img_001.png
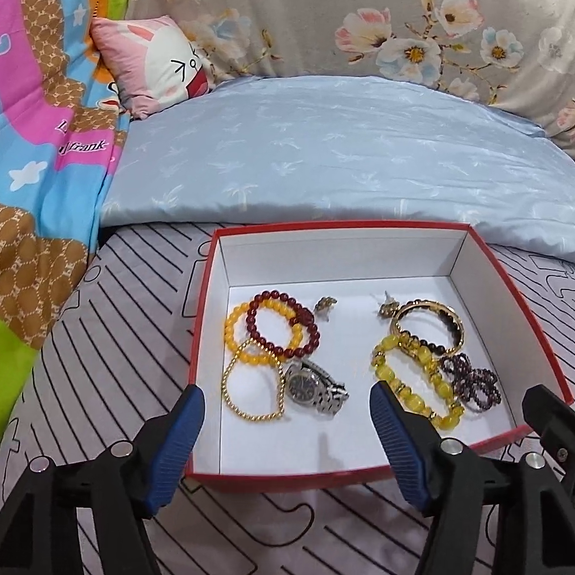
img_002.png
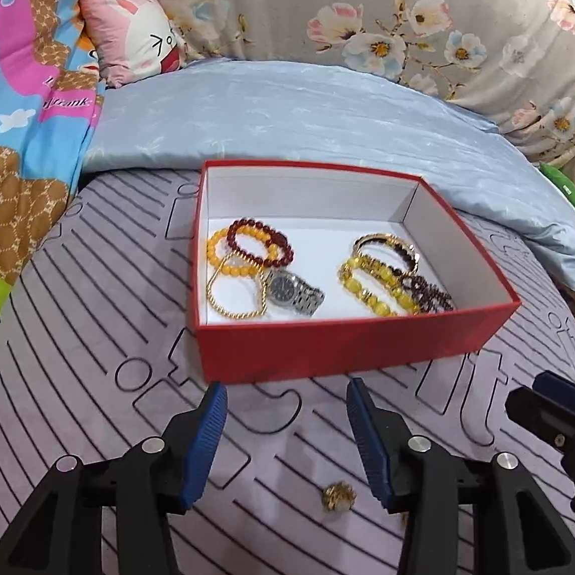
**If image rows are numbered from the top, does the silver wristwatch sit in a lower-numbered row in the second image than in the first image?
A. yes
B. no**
A.

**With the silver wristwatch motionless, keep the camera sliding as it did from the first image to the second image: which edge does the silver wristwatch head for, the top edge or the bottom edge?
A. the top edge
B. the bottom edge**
A.

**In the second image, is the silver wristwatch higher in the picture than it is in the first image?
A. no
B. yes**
B.

